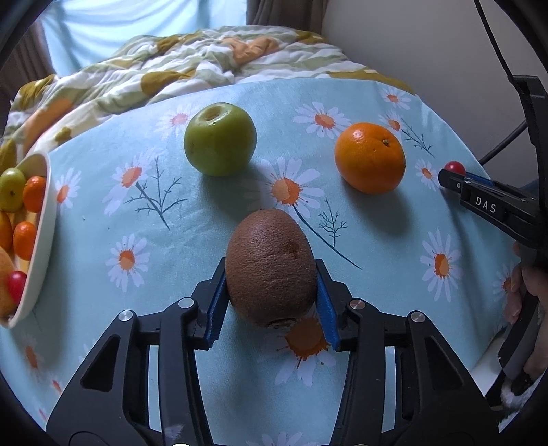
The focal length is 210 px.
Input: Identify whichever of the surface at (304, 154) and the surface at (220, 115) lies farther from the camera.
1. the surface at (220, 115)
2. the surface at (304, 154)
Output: 2. the surface at (304, 154)
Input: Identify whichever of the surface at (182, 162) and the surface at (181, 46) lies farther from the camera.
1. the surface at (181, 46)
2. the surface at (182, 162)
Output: 1. the surface at (181, 46)
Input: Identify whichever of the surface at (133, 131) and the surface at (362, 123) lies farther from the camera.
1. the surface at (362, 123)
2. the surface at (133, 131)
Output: 2. the surface at (133, 131)
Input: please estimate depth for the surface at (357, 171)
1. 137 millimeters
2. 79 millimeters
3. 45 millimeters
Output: 1. 137 millimeters
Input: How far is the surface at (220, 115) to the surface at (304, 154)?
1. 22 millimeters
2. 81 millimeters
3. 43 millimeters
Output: 2. 81 millimeters
